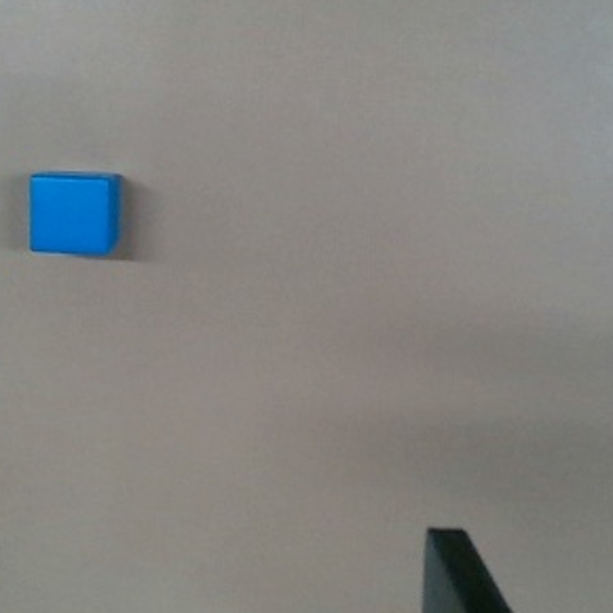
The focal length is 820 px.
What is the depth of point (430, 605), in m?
0.14
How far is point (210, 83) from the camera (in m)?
0.55
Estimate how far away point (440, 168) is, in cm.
56.4
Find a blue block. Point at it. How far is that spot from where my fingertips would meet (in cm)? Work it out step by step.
Where the fingertips would meet: at (192, 548), depth ~ 16.4 cm
Blue block: at (75, 206), depth ~ 51.1 cm
Forward = object depth - fingertip depth = 51.1 - 16.4 = 34.7 cm
Right of the fingertips ~ -9.6 cm
Down from the fingertips ~ -8.8 cm
Total distance = sqrt(forward**2 + right**2 + down**2) = sqrt(34.7**2 + (-9.6)**2 + (-8.8)**2) = 37.1 cm
